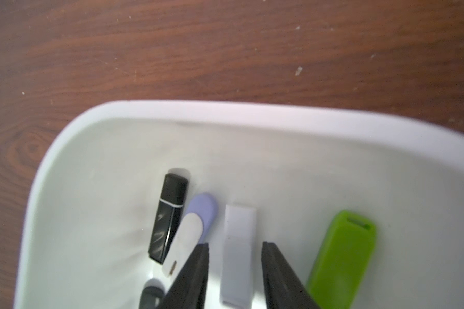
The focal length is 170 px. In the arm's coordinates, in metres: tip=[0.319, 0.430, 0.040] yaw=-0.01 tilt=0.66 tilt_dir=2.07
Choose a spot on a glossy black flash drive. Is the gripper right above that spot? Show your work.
Glossy black flash drive: at (171, 205)
Going straight down, the gripper lands at: (240, 247)
Offset right in the picture ≈ -0.049 m
Offset up in the picture ≈ 0.021 m
Picture right, in the arm's axes = (cos(yaw), sin(yaw)) = (cos(-0.01), sin(-0.01)) = (1.000, -0.010)
Picture up, in the arm's axes = (-sin(yaw), cos(yaw)) = (0.010, 1.000)
Move = offset right × picture right + offset up × picture up = -0.049 × (1.000, -0.010) + 0.021 × (0.010, 1.000) = (-0.049, 0.021) m
Target = tip + move = (0.319, 0.430) + (-0.049, 0.021) = (0.270, 0.451) m
Length of the move = √((-0.049)² + 0.021²) = 0.053 m
Lined up (within 0.02 m)? 0.053 ≥ 0.02, so no
